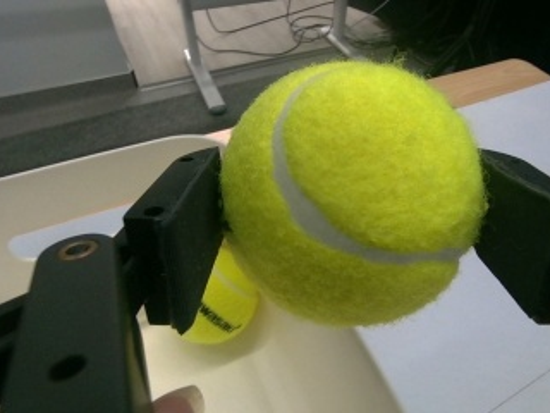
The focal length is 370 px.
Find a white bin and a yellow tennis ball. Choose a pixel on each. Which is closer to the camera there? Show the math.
White bin: at (35, 207), depth ≈ 19.9 cm
Yellow tennis ball: at (353, 188), depth ≈ 8.3 cm
Compare the depths: 8.3 < 19.9
Answer: yellow tennis ball
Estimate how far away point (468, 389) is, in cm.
27.0
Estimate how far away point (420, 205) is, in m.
0.085
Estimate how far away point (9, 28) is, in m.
1.385
